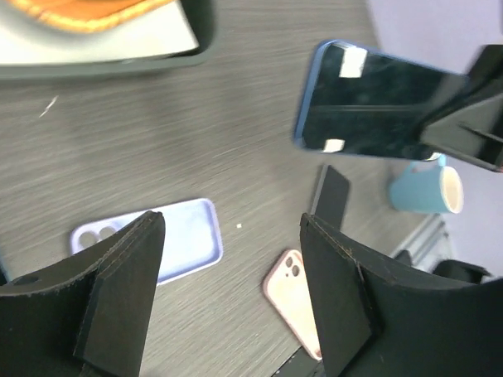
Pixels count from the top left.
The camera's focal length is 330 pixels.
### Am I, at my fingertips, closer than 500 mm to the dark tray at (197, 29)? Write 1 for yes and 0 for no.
1

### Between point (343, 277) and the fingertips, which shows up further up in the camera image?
the fingertips

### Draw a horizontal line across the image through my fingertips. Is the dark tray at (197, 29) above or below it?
above

